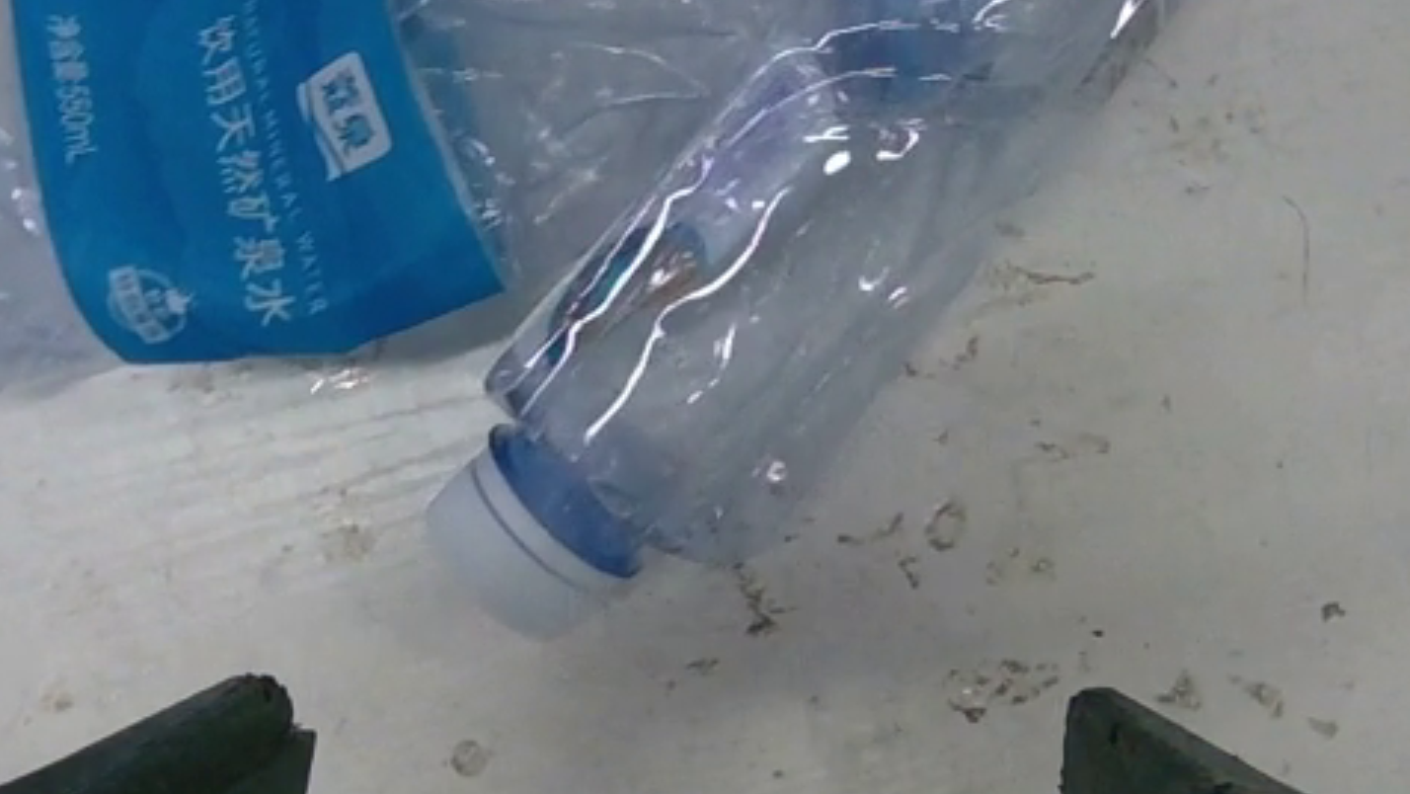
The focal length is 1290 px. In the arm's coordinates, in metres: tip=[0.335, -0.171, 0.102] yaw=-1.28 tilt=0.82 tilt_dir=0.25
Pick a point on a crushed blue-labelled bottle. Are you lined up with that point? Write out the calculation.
Crushed blue-labelled bottle: pixel (179, 119)
Where the gripper would land, going straight down: (674, 622)
Offset right in the image ≈ -0.075 m
Offset up in the image ≈ 0.081 m
Image right, in the arm's axes = (cos(yaw), sin(yaw)) = (cos(-1.28), sin(-1.28)) = (0.287, -0.958)
Image up, in the arm's axes = (-sin(yaw), cos(yaw)) = (0.958, 0.287)
Move = offset right × image right + offset up × image up = -0.075 × (0.287, -0.958) + 0.081 × (0.958, 0.287) = (0.056, 0.095) m
Target = tip + move = (0.335, -0.171) + (0.056, 0.095) = (0.391, -0.076) m
Length of the move = √(0.056² + 0.095²) = 0.110 m
Lined up (within 0.02 m)? 0.110 ≥ 0.02, so no
